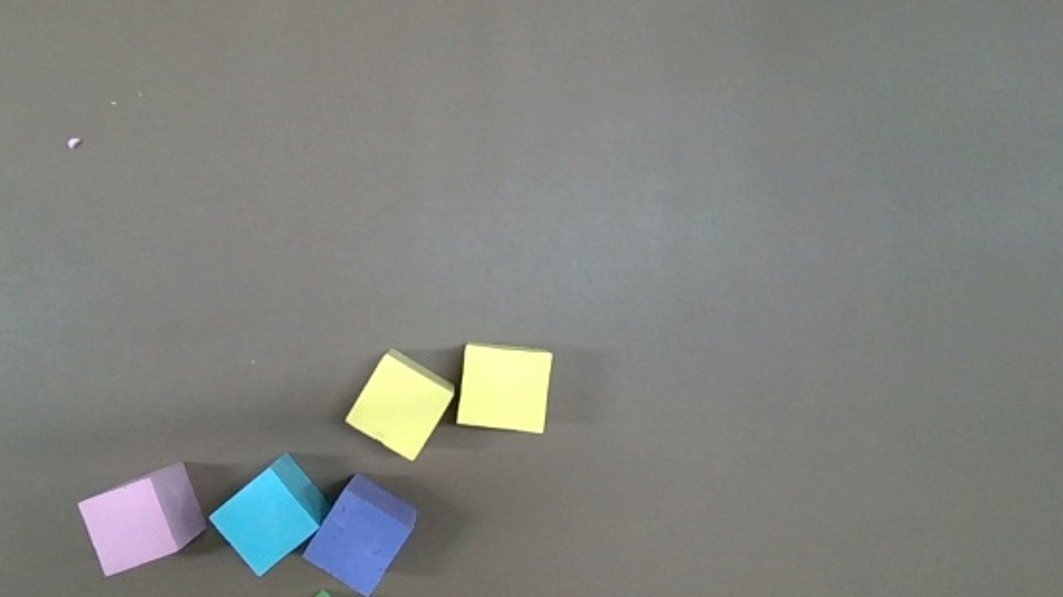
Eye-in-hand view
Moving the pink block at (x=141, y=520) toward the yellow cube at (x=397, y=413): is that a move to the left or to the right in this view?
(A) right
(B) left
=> (A)
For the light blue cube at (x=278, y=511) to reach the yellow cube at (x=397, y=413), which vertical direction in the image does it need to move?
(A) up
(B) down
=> (A)
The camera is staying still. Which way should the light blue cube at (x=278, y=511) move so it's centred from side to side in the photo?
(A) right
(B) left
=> (A)
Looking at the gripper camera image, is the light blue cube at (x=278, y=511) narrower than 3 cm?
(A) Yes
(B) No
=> (B)
